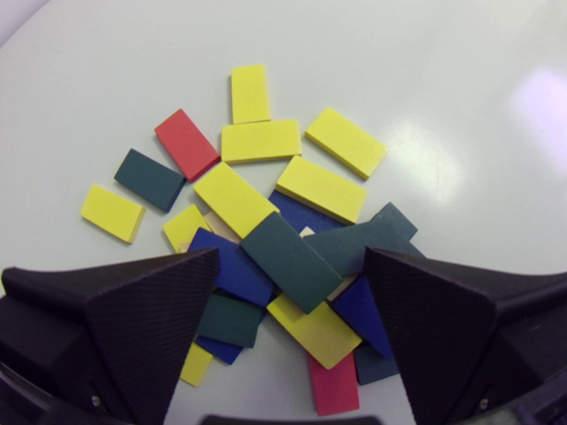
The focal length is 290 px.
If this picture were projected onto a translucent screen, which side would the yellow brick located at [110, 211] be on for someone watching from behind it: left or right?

right

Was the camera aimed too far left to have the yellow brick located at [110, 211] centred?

no

